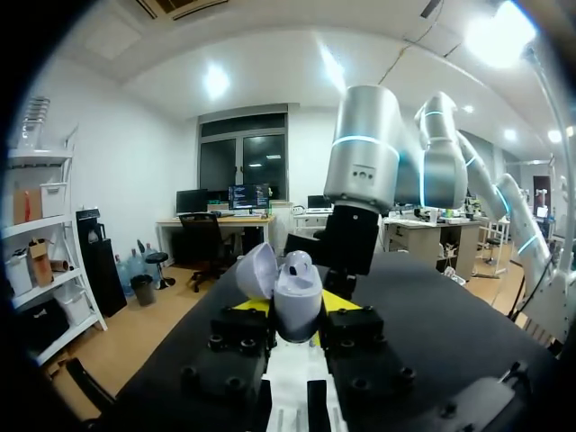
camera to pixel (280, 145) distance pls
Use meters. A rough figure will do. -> Approximately 2.89 meters.
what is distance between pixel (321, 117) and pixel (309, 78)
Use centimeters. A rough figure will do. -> Roughly 82 centimeters in a straight line.
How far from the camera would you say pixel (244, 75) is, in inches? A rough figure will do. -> It's roughly 68 inches from the lens.
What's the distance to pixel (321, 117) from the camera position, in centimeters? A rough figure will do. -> About 268 centimeters from the camera.
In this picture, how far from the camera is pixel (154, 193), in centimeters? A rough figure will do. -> 212 centimeters, roughly.
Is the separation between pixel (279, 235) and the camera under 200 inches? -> Yes
